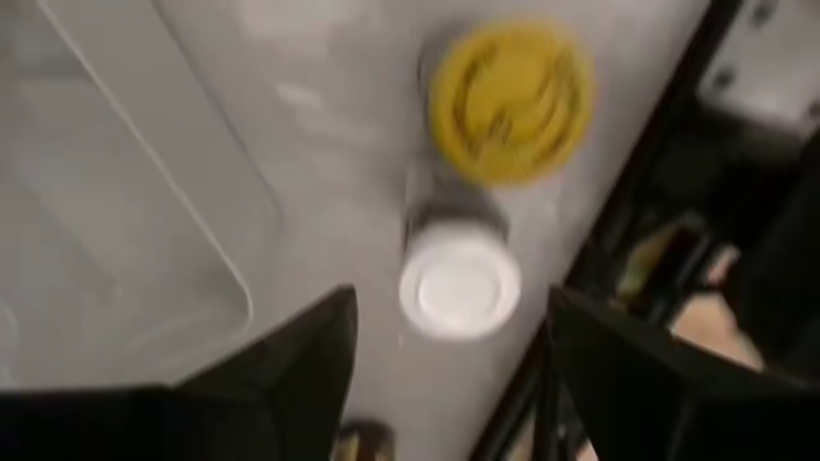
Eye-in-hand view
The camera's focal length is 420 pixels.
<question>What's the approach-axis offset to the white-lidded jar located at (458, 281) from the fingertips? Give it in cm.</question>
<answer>3.7 centimeters</answer>
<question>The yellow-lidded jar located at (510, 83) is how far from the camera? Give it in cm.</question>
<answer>12.0 centimeters</answer>
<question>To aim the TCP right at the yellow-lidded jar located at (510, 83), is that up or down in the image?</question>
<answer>Up</answer>
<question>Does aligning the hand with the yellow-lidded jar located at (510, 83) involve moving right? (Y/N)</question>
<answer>Y</answer>
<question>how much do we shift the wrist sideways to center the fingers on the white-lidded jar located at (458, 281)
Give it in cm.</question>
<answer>0.4 centimeters to the right</answer>
